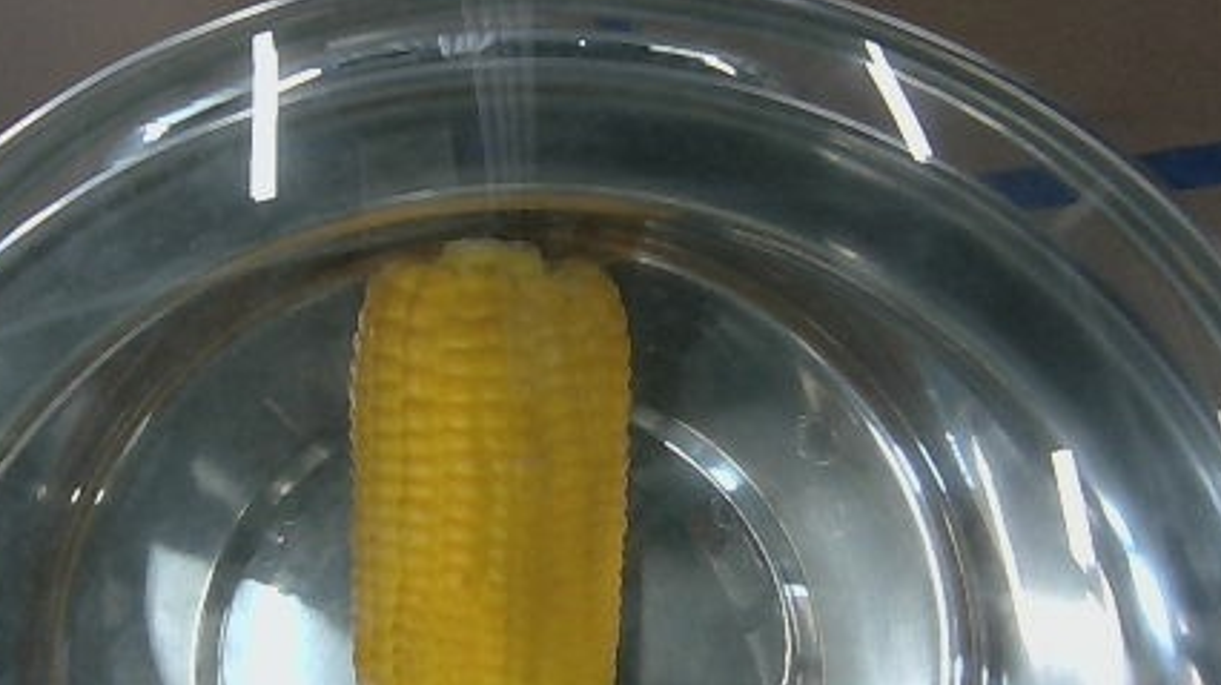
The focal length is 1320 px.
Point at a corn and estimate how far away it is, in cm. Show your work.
Location: (491, 353)
Opposite edges: (356, 501), (623, 501)
Size in the image = 623 - 356 = 267 px
Actual size: about 4.8 cm
Distance = focal length * actual size / size in the image = 1320 * 4.8 / 267 = 23.7 cm
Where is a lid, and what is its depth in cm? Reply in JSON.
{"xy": [96, 629], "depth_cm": 26.5}
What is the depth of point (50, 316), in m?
0.193
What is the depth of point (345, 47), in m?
0.188
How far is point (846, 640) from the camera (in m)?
0.283
